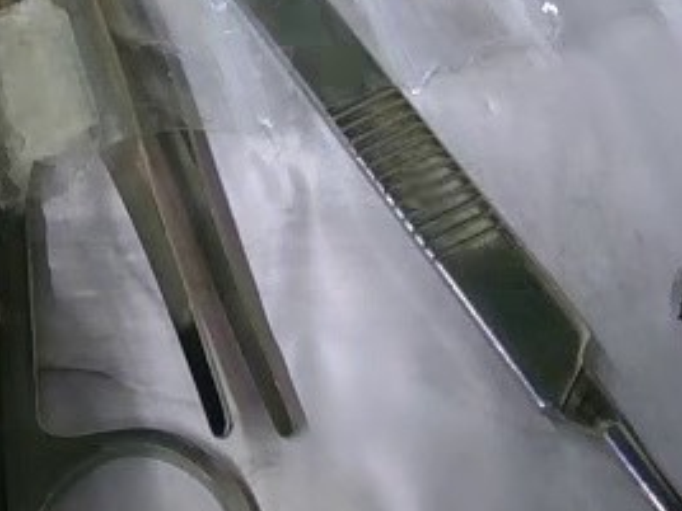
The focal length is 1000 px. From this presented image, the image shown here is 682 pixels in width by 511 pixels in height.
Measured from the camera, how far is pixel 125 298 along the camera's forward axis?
0.100 meters

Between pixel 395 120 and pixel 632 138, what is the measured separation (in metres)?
0.026

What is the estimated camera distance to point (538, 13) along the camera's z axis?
127 millimetres

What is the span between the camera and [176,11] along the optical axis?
4.74 inches

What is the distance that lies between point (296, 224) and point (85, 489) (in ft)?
0.113

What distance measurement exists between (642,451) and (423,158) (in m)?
0.037

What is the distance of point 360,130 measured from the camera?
0.367ft

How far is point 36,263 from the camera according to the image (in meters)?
0.101

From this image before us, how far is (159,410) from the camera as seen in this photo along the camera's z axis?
9.4 centimetres

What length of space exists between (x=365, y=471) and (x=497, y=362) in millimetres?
17

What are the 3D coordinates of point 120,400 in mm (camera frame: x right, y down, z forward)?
(-21, 14, 95)

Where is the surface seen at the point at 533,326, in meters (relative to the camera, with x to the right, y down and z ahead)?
(0.019, 0.007, 0.100)

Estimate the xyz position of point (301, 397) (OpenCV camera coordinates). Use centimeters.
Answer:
(-0.4, 1.3, 9.6)

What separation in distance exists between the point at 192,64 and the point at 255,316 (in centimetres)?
3.4

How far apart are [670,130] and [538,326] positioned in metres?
0.031

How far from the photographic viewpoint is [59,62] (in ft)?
0.379

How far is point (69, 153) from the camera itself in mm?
109

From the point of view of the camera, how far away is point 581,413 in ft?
0.315
